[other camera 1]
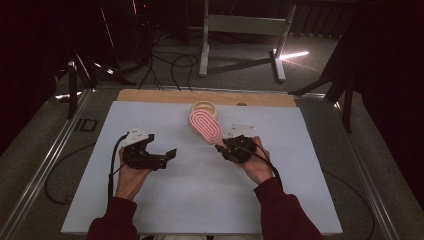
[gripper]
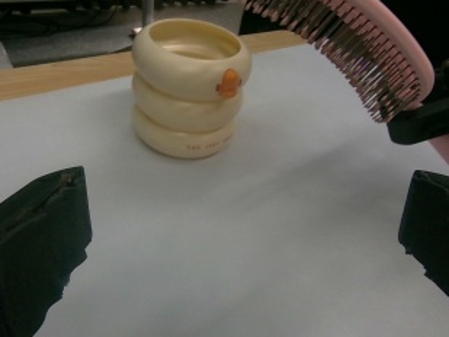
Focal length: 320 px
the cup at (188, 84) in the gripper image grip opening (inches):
3.7
